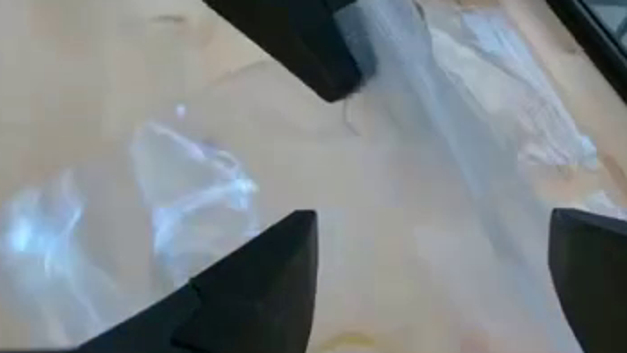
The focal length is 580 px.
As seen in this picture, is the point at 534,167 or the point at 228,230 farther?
the point at 534,167

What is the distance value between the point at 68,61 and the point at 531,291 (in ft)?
0.88

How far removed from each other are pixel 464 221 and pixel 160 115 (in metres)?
0.17

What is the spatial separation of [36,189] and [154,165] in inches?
1.97

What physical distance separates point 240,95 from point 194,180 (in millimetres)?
64

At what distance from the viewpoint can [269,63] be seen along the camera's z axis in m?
0.35

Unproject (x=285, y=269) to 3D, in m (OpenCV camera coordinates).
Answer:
(-0.004, 0.013, 0.087)

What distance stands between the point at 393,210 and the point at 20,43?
0.692ft

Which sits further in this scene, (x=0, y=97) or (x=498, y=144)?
(x=498, y=144)

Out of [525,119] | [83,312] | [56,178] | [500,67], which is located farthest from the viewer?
[500,67]

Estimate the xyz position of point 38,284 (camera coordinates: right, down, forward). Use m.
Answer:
(-0.106, 0.041, 0.241)

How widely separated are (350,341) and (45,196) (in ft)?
0.48

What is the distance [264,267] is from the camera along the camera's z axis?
86 millimetres

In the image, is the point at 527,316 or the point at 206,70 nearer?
the point at 527,316

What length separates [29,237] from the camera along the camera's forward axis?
252 millimetres

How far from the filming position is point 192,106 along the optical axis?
31.4cm

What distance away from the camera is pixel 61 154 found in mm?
278

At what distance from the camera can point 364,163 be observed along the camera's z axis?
12.53 inches

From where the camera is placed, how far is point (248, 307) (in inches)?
2.93

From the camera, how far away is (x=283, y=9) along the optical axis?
105 millimetres

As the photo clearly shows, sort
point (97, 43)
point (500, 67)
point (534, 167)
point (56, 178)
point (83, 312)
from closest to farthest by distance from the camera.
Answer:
point (83, 312) → point (56, 178) → point (97, 43) → point (534, 167) → point (500, 67)

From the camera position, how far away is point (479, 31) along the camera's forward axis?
0.42 metres

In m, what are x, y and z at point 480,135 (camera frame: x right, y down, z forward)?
(0.105, -0.026, 0.353)
